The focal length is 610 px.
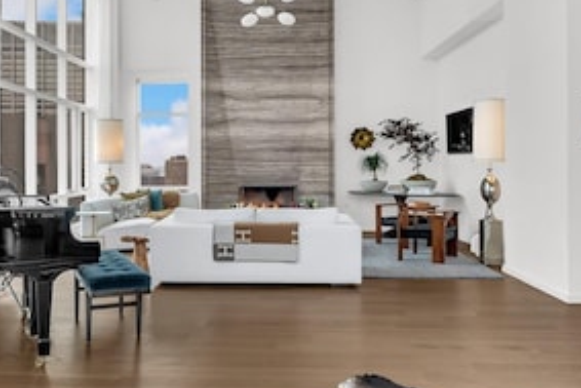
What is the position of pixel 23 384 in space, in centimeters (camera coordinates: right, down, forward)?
(-140, 99, 312)

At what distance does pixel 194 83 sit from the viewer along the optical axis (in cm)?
953

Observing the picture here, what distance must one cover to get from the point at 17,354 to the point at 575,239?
13.5 ft

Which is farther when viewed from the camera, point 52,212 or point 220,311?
point 220,311

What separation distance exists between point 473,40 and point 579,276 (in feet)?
13.0

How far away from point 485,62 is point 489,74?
223mm

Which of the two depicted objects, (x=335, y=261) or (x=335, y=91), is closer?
(x=335, y=261)

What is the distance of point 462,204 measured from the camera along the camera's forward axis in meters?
8.38

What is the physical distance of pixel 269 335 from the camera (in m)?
4.05

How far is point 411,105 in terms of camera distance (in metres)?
9.47

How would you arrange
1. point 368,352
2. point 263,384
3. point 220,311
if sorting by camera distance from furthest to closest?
point 220,311, point 368,352, point 263,384

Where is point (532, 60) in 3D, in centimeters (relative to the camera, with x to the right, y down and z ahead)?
(211, -118, 545)

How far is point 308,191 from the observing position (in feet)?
31.0

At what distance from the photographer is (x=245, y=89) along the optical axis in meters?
9.39

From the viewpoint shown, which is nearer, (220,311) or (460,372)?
(460,372)

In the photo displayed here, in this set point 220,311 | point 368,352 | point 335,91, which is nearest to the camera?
point 368,352

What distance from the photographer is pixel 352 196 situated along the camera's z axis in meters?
9.53

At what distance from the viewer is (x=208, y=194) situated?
9.51 meters

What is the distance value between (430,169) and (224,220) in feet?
15.8

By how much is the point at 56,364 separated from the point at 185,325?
1.04 m

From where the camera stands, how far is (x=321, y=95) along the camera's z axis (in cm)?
941

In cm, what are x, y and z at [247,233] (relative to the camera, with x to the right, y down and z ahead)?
(-39, 34, 539)

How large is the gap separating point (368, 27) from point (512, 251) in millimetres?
4758
